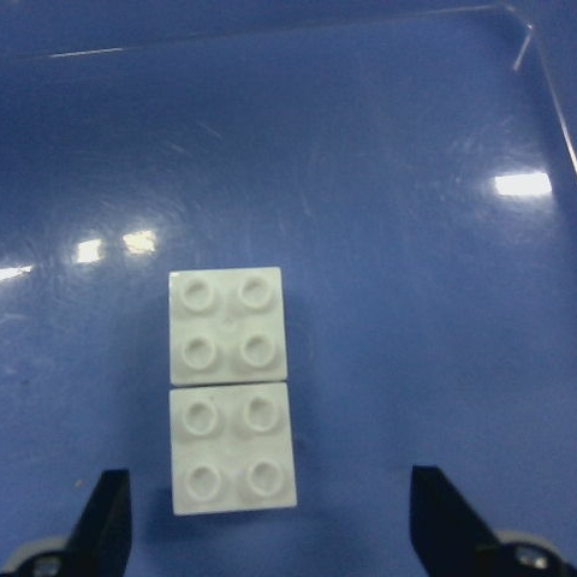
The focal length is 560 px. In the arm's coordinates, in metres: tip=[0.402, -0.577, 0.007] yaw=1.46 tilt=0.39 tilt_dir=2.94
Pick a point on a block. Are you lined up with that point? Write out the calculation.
Block: at (231, 429)
Where the gripper would land: (269, 493)
Offset right in the picture ≈ -0.011 m
Offset up in the picture ≈ 0.017 m
Picture right, in the arm's axes = (cos(yaw), sin(yaw)) = (cos(1.46), sin(1.46)) = (0.111, 0.994)
Picture up, in the arm's axes = (-sin(yaw), cos(yaw)) = (-0.994, 0.111)
Move = offset right * picture right + offset up * picture up = -0.011 * (0.111, 0.994) + 0.017 * (-0.994, 0.111) = (-0.018, -0.009) m
Goal = tip + move = (0.402, -0.577) + (-0.018, -0.009) = (0.384, -0.586) m
Distance to move = sqrt((-0.018)^2 + (-0.009)^2) = 0.02012 m
Lined up (within 0.02 m)? 0.02012 >= 0.02, so no
